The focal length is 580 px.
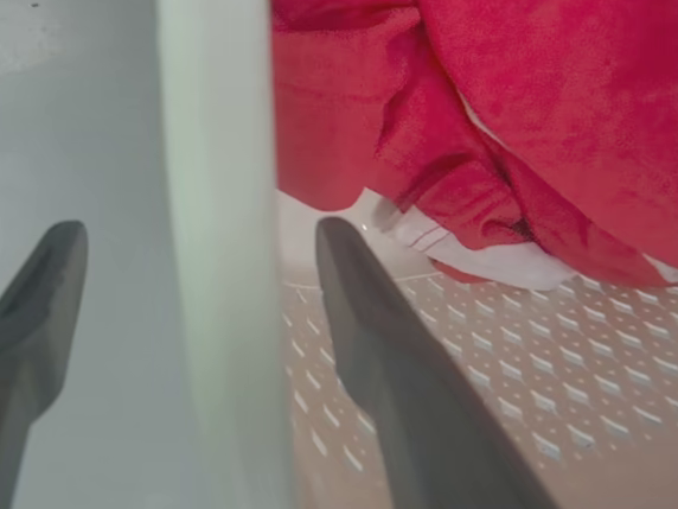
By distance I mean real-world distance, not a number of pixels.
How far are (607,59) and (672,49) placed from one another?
0.021m

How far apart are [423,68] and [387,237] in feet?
0.245

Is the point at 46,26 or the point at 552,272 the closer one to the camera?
the point at 46,26

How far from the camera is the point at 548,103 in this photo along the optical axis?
22.3 centimetres

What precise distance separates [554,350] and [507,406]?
0.131 ft

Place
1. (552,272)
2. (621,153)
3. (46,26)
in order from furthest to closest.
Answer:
(552,272), (621,153), (46,26)

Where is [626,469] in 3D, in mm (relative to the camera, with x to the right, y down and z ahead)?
(88, 67, 208)

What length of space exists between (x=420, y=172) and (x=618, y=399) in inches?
4.26

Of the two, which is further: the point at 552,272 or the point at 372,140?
the point at 552,272

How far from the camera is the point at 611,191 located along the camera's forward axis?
23.1cm

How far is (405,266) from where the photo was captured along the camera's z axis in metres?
0.274

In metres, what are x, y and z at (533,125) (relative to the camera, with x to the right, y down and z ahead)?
(0.069, -0.047, 0.224)

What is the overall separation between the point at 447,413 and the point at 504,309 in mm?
203

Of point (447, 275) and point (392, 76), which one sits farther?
point (447, 275)

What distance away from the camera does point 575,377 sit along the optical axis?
9.50 inches

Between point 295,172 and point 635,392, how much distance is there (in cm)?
14.7

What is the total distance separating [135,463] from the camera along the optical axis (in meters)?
0.277

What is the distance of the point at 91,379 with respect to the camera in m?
0.247

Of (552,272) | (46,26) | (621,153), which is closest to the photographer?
(46,26)

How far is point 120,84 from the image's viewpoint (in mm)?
206

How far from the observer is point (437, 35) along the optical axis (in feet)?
0.695

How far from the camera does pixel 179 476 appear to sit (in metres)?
0.288

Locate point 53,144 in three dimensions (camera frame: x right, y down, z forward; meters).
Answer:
(-0.109, -0.042, 0.206)
